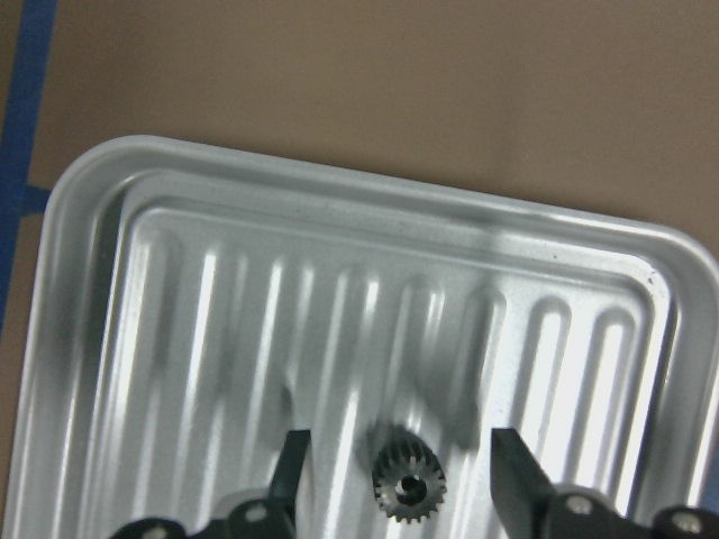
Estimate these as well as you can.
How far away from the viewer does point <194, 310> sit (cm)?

16.6

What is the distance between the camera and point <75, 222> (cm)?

15.9

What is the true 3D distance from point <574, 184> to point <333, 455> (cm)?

11.7

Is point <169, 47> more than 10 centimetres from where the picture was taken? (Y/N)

Y

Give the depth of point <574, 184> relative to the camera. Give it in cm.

16.7

